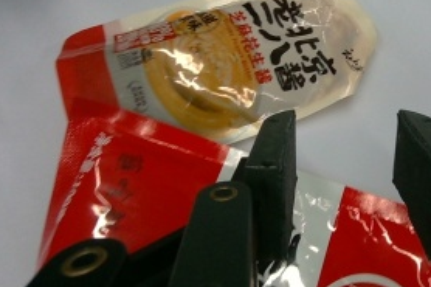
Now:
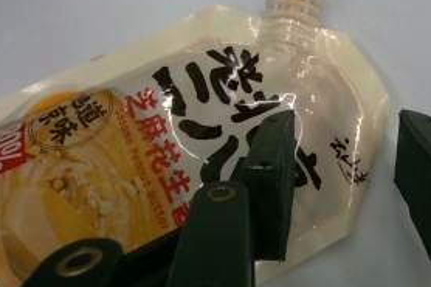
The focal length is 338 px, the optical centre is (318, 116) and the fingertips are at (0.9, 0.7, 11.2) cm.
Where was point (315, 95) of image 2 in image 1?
[334, 28]
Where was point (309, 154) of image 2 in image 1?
[329, 58]
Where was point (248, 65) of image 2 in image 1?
[295, 9]
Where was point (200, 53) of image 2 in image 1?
out of view
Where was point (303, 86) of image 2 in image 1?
[326, 23]
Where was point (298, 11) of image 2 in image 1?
out of view
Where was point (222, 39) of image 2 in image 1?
out of view
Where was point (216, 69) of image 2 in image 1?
[276, 8]
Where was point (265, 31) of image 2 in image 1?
out of view
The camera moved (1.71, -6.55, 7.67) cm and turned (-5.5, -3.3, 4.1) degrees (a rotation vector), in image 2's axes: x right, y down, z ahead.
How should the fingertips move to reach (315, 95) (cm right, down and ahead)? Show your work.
Match in image 1: (334, 28)
Lens distortion: small
Without the rotation = (334, 28) rotated by (5.5, 3.3, -4.1) degrees = (347, -10)
Parallax in y = -10 - 95 = -105 px
Pixels from centre = -10 - 116 = -126 px
Depth = (focal length * move down - pixels from centre * move ahead) / parallax = (338 * (-6.55) - (-126) * 7.67) / (-105) = (-2213.9 - (-966.42)) / (-105) = -1247.48 / (-105) = 11.9 cm
Right of the camera = (x - centre x) * depth / focal length = (315 - 318) * 11.9 / 338 = -0.1 cm
Down from the camera = (y - centre y) * depth / focal length = (95 - 116) * 11.9 / 338 = -0.7 cm
Offset = (right, down, depth) - fingertips = (-0.1, -0.7, 11.9) - (0.9, 0.7, 11.2) = (-1.0, -1.4, 0.7) cm
Would the fingertips close on that exact spot? maybe
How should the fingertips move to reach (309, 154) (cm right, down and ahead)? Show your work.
Match in image 1: (329, 58)
Lens distortion: small
Without the rotation = (329, 58) rotated by (5.5, 3.3, -4.1) degrees = (344, 22)
Parallax in y = 22 - 154 = -132 px
Pixels from centre = 22 - 116 = -94 px
Depth = (focal length * move down - pixels from centre * move ahead) / parallax = (338 * (-6.55) - (-94) * 7.67) / (-132) = (-2213.9 - (-720.98)) / (-132) = -1492.92 / (-132) = 11.3 cm
Right of the camera = (x - centre x) * depth / focal length = (309 - 318) * 11.3 / 338 = -0.3 cm
Down from the camera = (y - centre y) * depth / focal length = (154 - 116) * 11.3 / 338 = 1.3 cm
Offset = (right, down, depth) - fingertips = (-0.3, 1.3, 11.3) - (0.9, 0.7, 11.2) = (-1.2, 0.6, 0.1) cm
Would the fingertips close on that exact spot? yes
